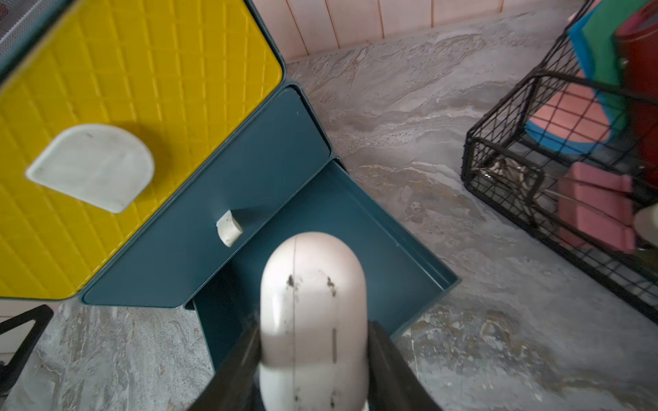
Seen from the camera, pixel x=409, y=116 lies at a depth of 0.267 metres.
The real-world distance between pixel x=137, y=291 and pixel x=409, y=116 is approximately 0.298 metres.
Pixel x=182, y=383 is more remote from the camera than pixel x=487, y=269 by 0.086 metres.
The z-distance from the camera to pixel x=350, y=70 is 0.340 metres.
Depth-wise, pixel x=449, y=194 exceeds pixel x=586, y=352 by 0.070 metres.
